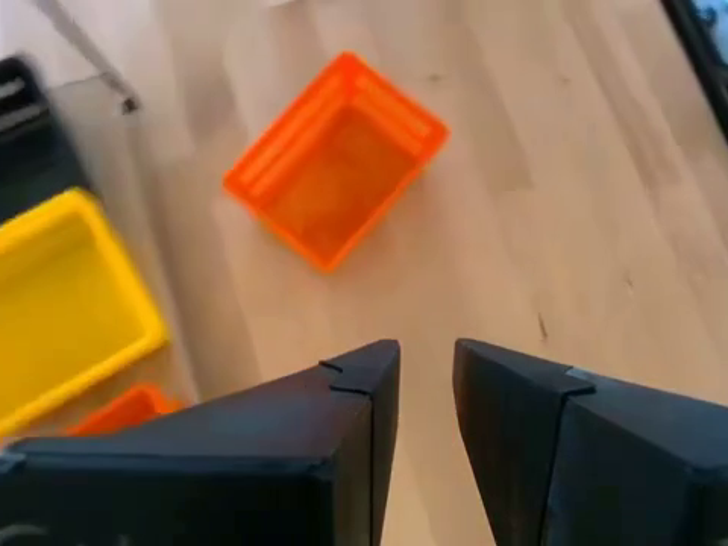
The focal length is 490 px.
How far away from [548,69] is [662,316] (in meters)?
0.256

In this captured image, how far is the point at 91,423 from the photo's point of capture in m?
0.311

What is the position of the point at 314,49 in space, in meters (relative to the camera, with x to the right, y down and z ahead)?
(-0.047, -0.217, 0.479)

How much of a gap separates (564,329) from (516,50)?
10.77 inches

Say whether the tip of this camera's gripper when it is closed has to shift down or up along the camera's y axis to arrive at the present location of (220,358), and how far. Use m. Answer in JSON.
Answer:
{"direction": "down", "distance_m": 0.052}

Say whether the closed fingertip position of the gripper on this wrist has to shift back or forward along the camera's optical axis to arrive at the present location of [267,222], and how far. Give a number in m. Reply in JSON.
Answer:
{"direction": "forward", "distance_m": 0.294}

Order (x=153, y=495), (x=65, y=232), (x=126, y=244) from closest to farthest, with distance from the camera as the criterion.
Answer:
(x=153, y=495), (x=65, y=232), (x=126, y=244)

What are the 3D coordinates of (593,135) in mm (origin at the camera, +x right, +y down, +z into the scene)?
(217, -130, 455)

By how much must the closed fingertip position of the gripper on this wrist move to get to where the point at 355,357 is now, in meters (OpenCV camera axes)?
(-0.016, -0.005, -0.021)

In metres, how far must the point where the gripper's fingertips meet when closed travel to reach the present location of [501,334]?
0.329

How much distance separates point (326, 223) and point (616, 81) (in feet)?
1.028

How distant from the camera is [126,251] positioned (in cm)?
38.7

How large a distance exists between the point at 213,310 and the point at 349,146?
0.191 metres

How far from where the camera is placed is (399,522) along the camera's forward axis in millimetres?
390

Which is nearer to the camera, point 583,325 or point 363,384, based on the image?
point 363,384

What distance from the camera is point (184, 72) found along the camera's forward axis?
0.476 m

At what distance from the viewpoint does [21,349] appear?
360 mm

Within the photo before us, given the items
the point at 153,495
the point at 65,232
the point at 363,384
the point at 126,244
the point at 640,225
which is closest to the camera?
the point at 153,495

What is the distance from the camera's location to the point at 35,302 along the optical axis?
0.367 metres

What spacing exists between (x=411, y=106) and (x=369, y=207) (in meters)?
0.094

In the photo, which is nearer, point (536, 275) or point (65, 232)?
point (65, 232)

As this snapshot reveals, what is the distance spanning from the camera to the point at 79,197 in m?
0.331

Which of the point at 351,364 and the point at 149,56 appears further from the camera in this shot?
the point at 149,56

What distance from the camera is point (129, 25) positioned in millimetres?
488

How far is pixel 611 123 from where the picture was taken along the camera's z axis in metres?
0.457

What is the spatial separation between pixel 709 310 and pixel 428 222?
262mm

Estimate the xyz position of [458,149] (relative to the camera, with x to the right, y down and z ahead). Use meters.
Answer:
(0.089, -0.115, 0.454)
